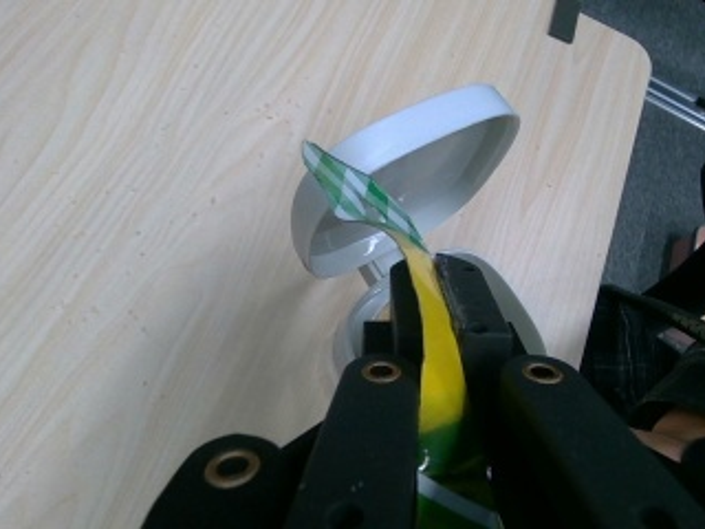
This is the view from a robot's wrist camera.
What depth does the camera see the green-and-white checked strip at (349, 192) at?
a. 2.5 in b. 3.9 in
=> b.
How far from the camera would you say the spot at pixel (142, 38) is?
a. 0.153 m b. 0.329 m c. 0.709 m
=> b.
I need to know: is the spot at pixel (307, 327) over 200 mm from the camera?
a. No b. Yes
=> b.
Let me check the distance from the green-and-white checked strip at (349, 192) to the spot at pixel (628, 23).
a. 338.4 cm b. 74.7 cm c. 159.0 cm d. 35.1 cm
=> c.
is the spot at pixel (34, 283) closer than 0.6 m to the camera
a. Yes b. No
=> a.
